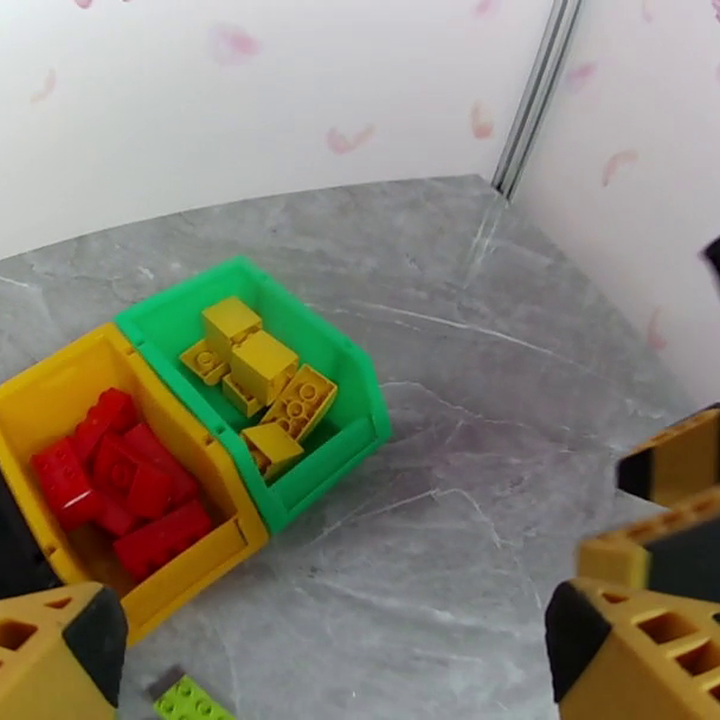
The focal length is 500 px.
The green container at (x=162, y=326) lies ahead of the gripper tips, along the gripper axis, by 27.9 cm.
The distance separating the yellow bin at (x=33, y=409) from the fingertips is 30.1 cm.
